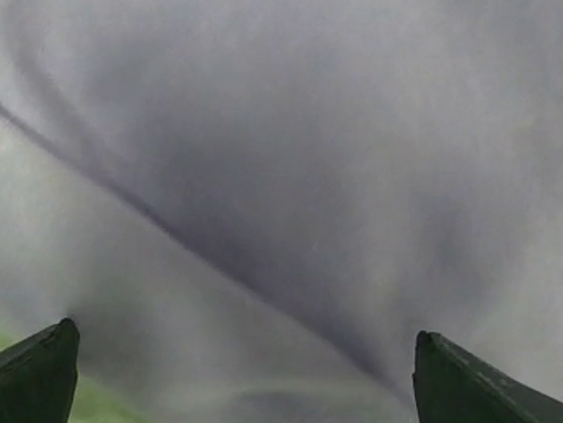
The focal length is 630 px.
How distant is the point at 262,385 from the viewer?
164mm

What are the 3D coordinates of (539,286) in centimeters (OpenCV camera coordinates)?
(6.7, 2.0, 16.2)

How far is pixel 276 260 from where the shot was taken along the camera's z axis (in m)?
0.158

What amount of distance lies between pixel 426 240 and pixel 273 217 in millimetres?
39

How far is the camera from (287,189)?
0.151 meters

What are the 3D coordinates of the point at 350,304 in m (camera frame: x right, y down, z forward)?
(0.018, 0.024, 0.163)

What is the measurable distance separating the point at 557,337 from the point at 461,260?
37 millimetres

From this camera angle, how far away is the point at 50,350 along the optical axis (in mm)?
129

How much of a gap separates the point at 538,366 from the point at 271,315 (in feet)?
0.250

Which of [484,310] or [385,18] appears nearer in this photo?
[385,18]

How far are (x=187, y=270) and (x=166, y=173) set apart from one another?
2.5 cm

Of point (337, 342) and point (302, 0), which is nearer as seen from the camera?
point (302, 0)

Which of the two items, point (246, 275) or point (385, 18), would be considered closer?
point (385, 18)

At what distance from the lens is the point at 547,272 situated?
6.32 inches

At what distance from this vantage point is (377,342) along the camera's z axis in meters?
0.167

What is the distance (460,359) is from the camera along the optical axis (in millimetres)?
119

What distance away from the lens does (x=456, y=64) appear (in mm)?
141

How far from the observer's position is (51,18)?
5.35 inches

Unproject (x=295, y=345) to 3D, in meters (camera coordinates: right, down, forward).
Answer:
(0.004, 0.036, 0.163)

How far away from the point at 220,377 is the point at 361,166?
0.214 ft
